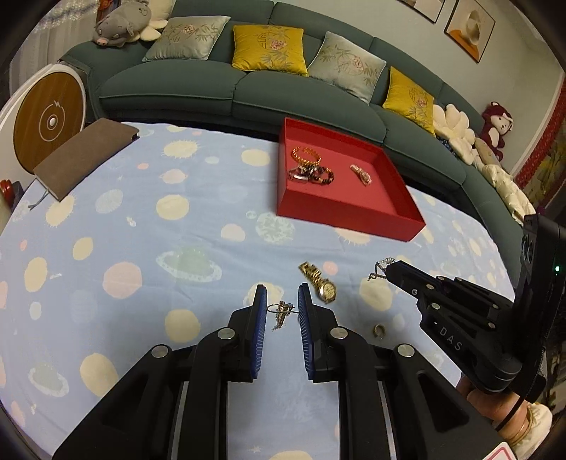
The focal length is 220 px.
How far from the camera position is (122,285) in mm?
177

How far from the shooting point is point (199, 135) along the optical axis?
0.368 metres

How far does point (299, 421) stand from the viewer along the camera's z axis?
0.486ft

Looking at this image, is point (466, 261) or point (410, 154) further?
point (410, 154)

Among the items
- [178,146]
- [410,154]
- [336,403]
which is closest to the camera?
[336,403]

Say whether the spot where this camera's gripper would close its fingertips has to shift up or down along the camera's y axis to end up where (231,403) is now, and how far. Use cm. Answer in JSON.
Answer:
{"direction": "down", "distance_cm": 10.9}

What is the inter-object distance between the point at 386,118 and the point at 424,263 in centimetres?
96.3

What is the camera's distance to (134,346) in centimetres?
14.7

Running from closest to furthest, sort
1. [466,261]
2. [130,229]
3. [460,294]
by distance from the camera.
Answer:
1. [460,294]
2. [130,229]
3. [466,261]

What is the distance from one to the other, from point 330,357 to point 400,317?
235mm

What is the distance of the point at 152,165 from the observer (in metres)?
0.290

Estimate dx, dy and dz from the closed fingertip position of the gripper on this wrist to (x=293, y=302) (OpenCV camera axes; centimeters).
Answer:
(1.0, 3.3, 9.5)

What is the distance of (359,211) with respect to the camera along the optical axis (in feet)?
0.930

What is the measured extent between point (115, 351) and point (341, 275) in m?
0.267

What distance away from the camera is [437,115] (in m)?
1.113

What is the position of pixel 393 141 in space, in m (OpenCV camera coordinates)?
(0.526, -0.462, 0.885)

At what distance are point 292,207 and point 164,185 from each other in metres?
0.183

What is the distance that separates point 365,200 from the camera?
378 mm

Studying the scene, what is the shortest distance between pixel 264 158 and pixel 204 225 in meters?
0.181

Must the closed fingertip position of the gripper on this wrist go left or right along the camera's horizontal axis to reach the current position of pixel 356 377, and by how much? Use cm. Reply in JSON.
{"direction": "right", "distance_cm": 2.1}

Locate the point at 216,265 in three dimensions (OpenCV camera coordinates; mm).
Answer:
(-72, 29, 226)

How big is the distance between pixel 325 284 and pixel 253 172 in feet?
0.684

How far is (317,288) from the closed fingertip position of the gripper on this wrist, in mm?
119

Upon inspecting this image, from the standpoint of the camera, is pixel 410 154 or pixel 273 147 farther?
pixel 410 154

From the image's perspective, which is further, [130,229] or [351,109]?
[351,109]

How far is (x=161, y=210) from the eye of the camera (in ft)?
0.808

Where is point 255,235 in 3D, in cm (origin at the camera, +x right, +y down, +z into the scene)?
(-3.5, -0.2, 26.5)
